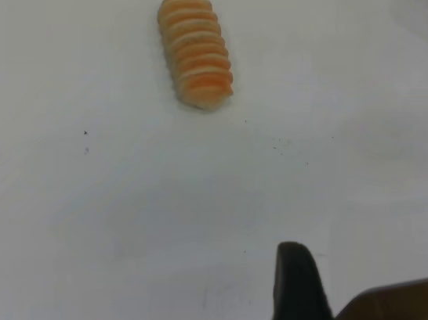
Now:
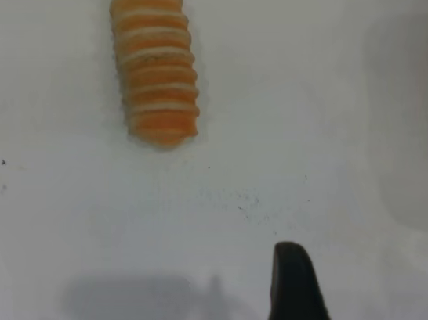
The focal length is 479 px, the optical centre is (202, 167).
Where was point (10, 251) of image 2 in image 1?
[100, 190]
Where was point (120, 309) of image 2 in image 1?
[187, 223]
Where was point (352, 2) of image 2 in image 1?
[343, 0]
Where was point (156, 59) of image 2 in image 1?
[194, 39]
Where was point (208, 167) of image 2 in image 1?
[244, 122]
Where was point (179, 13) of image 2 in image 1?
[210, 11]
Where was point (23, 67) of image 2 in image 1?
[98, 71]
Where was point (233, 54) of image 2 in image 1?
[254, 45]
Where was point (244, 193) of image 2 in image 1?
[274, 136]
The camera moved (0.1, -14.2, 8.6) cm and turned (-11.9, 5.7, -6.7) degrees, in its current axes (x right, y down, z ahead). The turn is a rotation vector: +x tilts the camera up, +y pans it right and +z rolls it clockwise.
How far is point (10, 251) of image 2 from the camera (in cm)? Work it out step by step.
Match in image 1: (100, 190)
Lens distortion: small
With the camera's turn undone = (100, 190) rotated by (11.9, -5.7, 6.7) degrees = (51, 74)
Disparity in y = 74 - 251 = -177 px
Pixels from centre = 74 - 167 = -93 px
Depth = (focal length * move down - pixels from centre * move ahead) / disparity = (479 * (-14.2) - (-93) * 8.6) / (-177) = (-6801.8 - (-799.8)) / (-177) = -6002 / (-177) = 33.9 cm
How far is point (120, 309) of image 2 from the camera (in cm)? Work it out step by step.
Match in image 1: (187, 223)
Lens distortion: small
With the camera's turn undone = (187, 223) rotated by (11.9, -5.7, 6.7) degrees = (138, 118)
Disparity in y = 118 - 309 = -191 px
Pixels from centre = 118 - 167 = -49 px
Depth = (focal length * move down - pixels from centre * move ahead) / disparity = (479 * (-14.2) - (-49) * 8.6) / (-191) = (-6801.8 - (-421.4)) / (-191) = -6380.4 / (-191) = 33.4 cm
